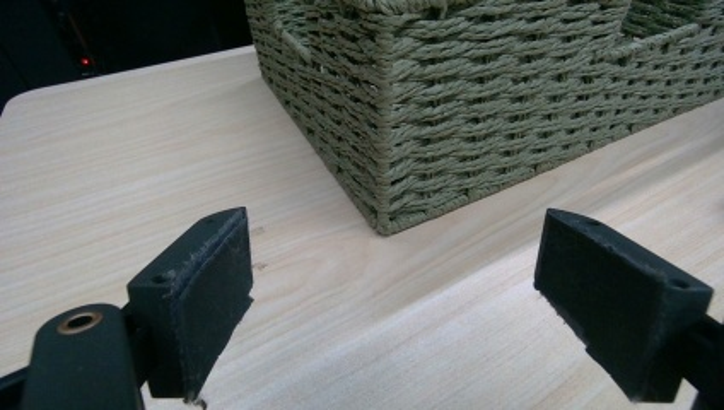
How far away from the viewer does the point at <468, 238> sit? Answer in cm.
The camera is 21.6 cm from the point at <468, 238>.
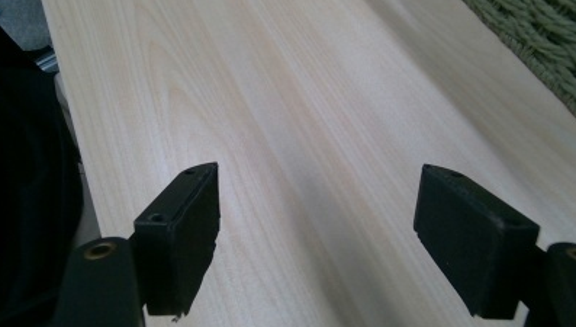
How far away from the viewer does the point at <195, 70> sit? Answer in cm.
The camera is 19.7 cm from the point at <195, 70>.
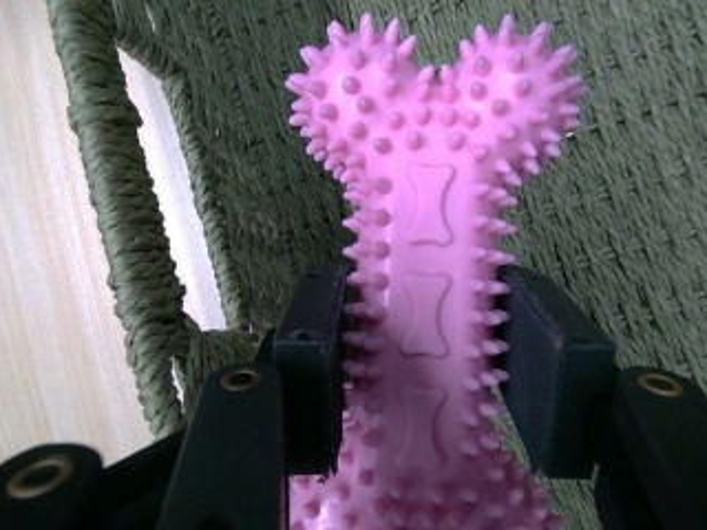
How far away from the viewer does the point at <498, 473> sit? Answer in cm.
The camera is 7.4 cm from the point at <498, 473>.
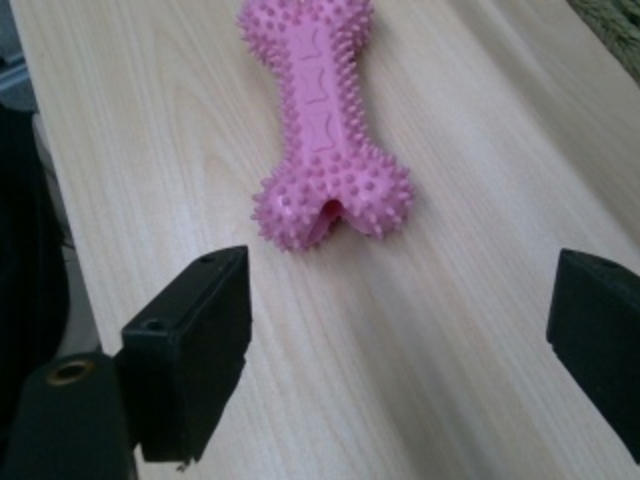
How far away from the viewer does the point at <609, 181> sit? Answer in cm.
The camera is 15.8 cm from the point at <609, 181>.
